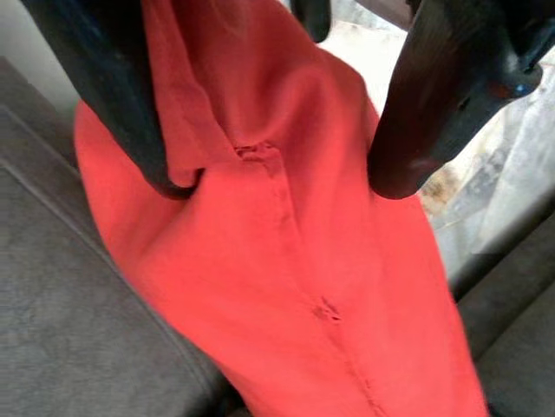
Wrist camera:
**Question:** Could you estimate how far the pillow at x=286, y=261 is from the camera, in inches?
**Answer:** 3.1 in

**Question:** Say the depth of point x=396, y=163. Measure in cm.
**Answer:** 8.1 cm

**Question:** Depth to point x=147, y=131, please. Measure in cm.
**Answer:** 6.1 cm

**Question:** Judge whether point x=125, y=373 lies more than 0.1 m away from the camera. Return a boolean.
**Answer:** true

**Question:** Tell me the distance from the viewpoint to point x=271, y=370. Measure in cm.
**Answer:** 11.0 cm

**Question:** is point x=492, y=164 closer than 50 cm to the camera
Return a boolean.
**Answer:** false

